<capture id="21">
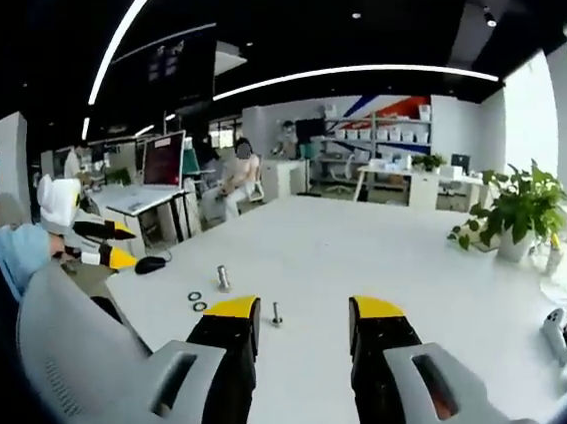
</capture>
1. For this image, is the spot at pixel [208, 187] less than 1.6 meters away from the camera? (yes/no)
No
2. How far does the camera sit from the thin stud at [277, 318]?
About 0.37 meters
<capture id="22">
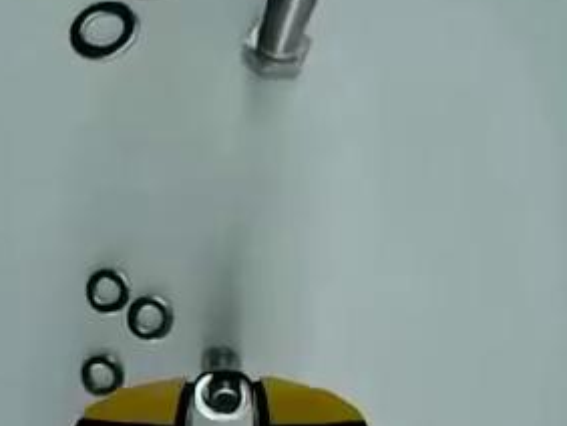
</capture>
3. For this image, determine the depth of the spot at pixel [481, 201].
About 0.21 meters
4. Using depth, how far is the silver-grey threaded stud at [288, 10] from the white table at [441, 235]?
About 0.13 meters
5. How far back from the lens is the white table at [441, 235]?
About 0.20 meters
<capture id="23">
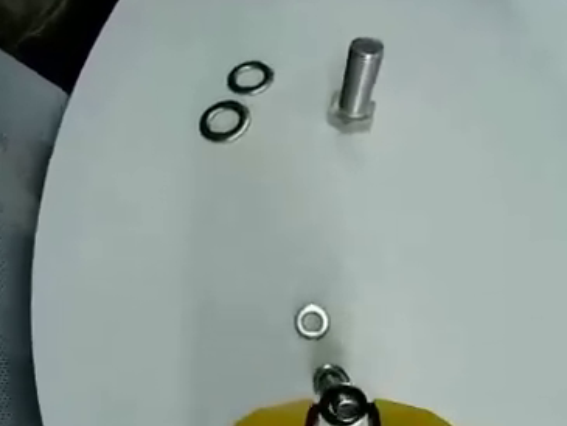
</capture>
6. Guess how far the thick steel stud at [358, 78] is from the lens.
About 0.17 meters
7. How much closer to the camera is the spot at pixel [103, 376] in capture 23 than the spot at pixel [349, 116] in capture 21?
4.93 meters
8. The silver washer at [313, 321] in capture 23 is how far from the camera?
About 0.17 meters
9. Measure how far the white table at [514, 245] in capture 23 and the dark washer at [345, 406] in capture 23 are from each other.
About 0.16 meters
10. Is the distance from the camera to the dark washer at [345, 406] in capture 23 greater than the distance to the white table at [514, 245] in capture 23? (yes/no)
No
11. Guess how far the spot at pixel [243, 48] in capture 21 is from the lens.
About 2.69 meters
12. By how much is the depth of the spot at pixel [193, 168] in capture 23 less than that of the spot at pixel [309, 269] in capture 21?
0.36 meters
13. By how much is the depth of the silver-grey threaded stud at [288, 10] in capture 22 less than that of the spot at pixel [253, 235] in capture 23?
0.04 meters
